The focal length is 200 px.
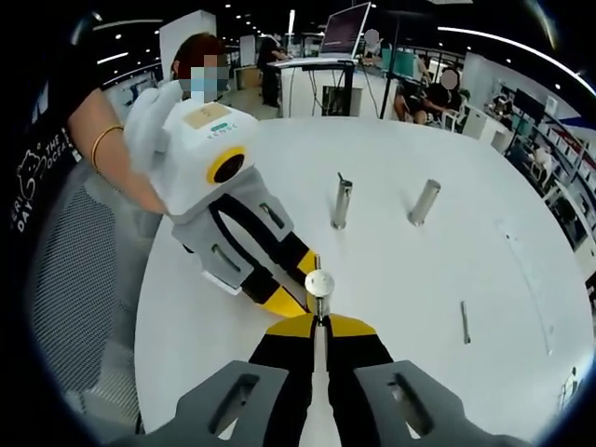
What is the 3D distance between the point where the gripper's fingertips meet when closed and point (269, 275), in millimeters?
46

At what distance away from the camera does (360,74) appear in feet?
5.127

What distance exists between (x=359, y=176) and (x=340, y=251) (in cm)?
15.3

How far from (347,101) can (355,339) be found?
905 millimetres

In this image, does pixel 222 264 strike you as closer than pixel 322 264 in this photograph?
Yes

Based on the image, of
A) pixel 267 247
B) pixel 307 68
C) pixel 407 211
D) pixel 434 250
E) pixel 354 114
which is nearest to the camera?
pixel 267 247

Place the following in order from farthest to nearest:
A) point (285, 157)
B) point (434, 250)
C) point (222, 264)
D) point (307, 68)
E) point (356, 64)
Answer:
1. point (307, 68)
2. point (356, 64)
3. point (285, 157)
4. point (434, 250)
5. point (222, 264)

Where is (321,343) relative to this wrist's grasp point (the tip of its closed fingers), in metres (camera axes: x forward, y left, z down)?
(0.026, -0.006, 0.039)

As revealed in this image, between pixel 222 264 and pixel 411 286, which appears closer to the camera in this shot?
pixel 222 264

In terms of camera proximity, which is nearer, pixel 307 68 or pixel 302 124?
pixel 302 124

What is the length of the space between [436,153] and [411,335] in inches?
17.72

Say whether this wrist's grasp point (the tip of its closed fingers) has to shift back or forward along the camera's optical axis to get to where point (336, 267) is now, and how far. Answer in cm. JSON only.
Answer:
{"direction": "forward", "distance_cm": 7.7}

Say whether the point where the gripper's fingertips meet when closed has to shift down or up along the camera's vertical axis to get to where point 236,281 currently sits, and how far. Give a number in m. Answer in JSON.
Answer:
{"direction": "up", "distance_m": 0.024}

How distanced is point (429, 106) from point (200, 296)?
2.450m

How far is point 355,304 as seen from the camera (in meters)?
0.177

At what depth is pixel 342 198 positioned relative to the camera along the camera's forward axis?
202 millimetres

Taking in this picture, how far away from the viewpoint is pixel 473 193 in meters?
0.309

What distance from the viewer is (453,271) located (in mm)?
197

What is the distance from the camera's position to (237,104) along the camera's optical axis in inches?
122.49

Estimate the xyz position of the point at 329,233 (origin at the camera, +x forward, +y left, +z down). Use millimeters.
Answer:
(233, -22, 7)

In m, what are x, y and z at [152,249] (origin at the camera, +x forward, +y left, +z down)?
(0.206, 0.218, 0.030)

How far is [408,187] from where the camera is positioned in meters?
0.298

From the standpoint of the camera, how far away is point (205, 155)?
7.8 centimetres

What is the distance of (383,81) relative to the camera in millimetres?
1514

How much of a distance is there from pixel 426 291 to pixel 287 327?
16.6cm

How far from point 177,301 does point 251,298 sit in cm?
10.8

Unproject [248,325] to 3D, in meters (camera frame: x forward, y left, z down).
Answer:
(0.160, 0.058, 0.090)
